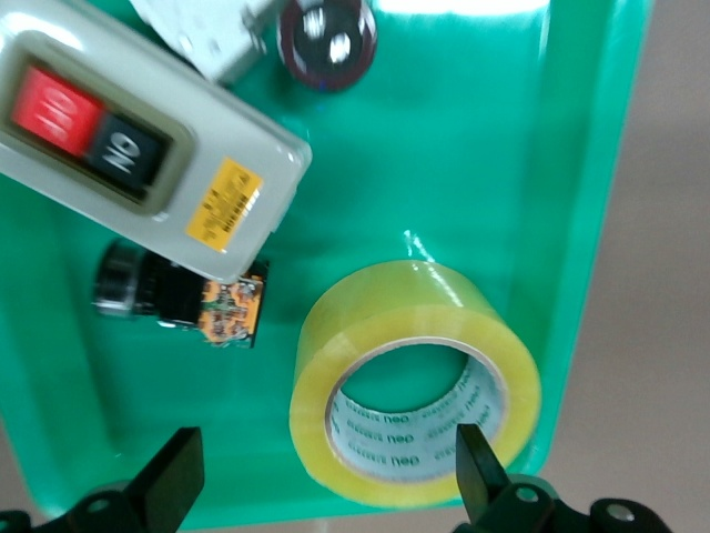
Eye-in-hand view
For this image, determine the depth of the tape @ (416, 383). (in cm) Roughly 23.6 centimeters
distance from camera to pixel (505, 429)? (in cm) Roughly 19.7 centimeters
Can you estimate how far pixel (505, 429) is from the tape @ (416, 383)? (in cm) Roughly 5.4 centimeters
If I drew a straight line from pixel (282, 491) to pixel (276, 401), how long would it be? (in cm) Roughly 4.8 centimeters
